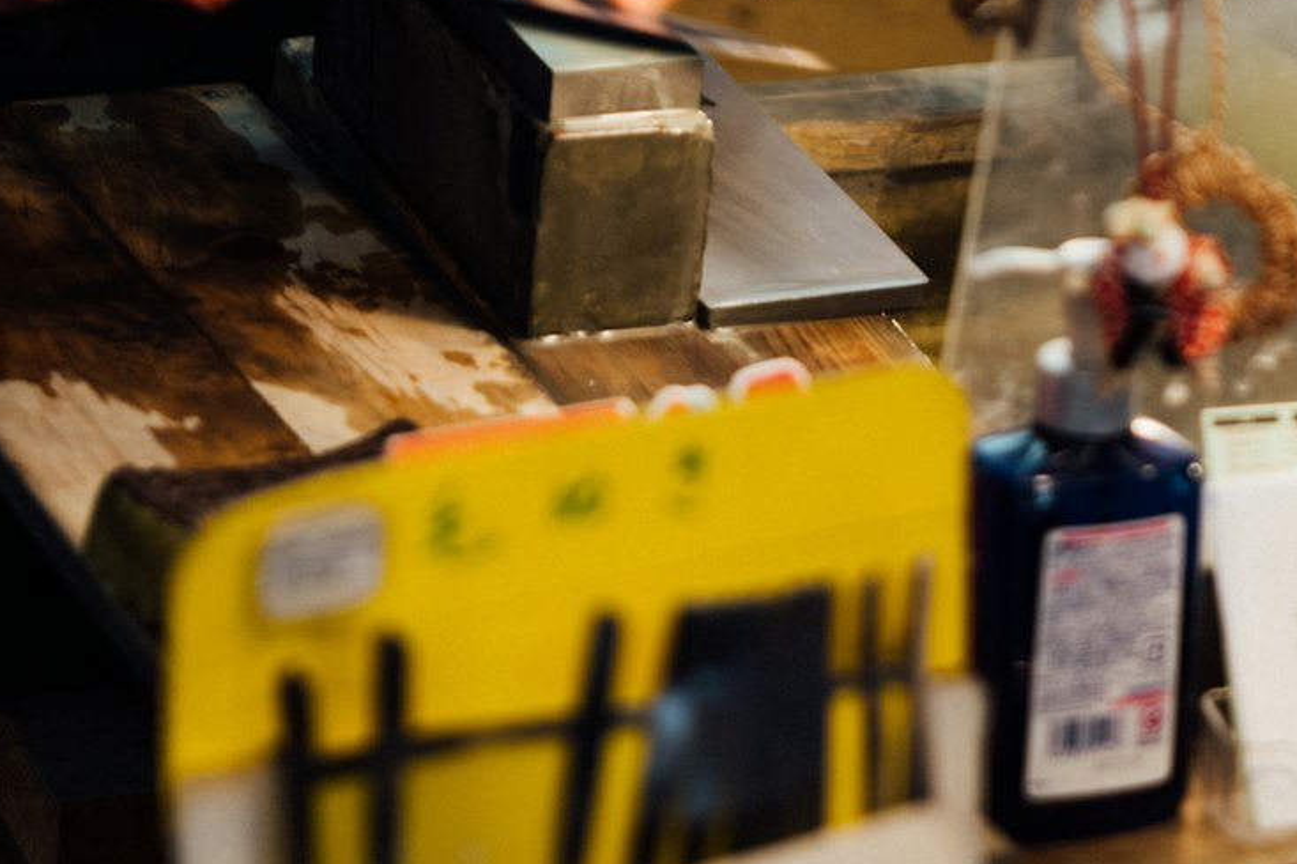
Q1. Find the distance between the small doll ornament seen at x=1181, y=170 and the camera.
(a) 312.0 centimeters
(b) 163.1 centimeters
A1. (b) 163.1 centimeters

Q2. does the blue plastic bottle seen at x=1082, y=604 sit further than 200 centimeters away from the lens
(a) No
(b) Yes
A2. (a) No

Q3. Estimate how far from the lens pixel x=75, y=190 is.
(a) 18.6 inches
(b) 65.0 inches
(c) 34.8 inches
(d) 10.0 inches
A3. (b) 65.0 inches

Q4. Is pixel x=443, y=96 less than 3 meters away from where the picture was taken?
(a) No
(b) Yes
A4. (b) Yes

